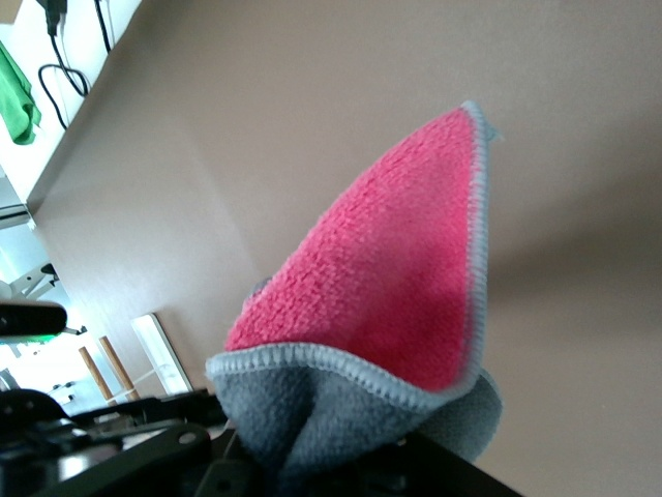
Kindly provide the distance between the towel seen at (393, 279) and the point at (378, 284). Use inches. Estimated: 0.2 inches.
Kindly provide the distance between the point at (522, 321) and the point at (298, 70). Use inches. Estimated: 13.9 inches.
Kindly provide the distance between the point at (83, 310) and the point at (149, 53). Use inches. Estimated: 31.2 inches.
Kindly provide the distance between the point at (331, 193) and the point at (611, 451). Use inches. Estimated: 15.2 inches.
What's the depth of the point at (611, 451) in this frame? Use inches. I'd say 15.1 inches.
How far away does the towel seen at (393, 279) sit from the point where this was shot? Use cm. That's 11.9 centimeters.
